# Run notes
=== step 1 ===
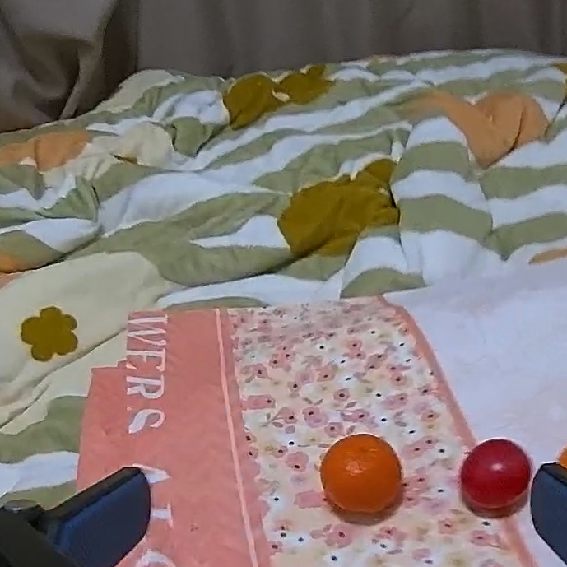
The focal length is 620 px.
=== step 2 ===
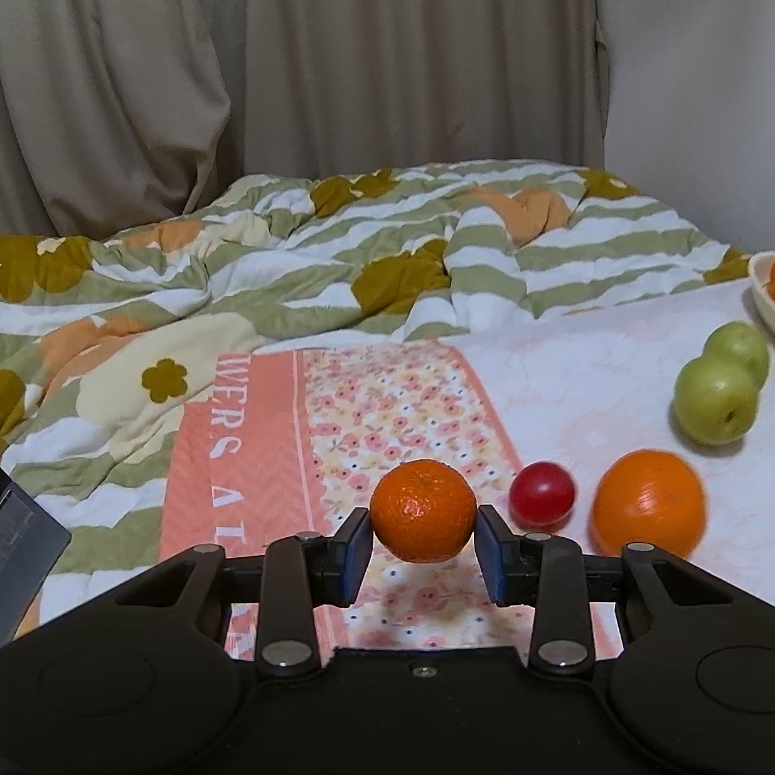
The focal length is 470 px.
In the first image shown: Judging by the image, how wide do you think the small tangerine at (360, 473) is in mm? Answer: approximately 37 mm
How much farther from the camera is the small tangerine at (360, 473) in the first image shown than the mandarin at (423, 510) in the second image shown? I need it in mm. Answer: 124 mm
